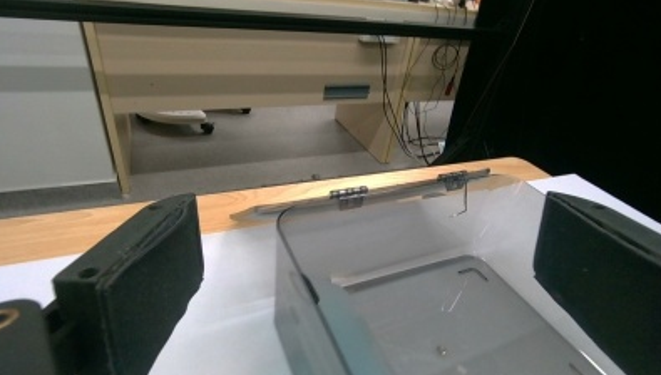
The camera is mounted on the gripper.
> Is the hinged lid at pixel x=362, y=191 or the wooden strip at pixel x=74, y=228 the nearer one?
hinged lid
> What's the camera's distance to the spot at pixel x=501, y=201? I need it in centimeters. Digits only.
34.1
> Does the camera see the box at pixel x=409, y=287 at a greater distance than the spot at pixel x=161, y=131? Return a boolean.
false
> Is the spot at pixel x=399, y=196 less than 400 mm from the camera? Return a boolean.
true
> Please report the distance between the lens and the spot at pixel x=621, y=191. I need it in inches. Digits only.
46.8
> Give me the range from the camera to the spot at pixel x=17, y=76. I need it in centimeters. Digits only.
103.1
